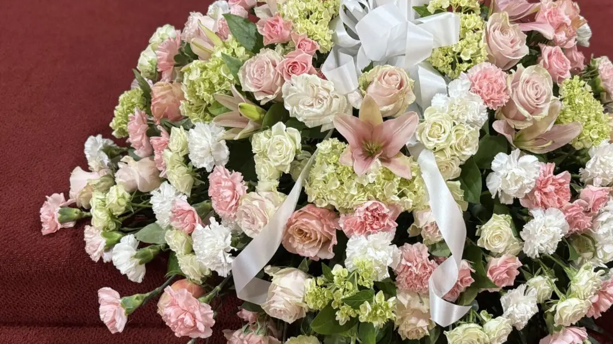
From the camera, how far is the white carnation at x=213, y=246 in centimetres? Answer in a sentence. The camera is 102.0 cm from the white carnation at x=213, y=246.
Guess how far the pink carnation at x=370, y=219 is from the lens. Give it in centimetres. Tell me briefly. Approximately 98.0 cm.
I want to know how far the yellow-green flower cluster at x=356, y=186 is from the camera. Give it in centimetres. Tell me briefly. Around 98.6 cm.
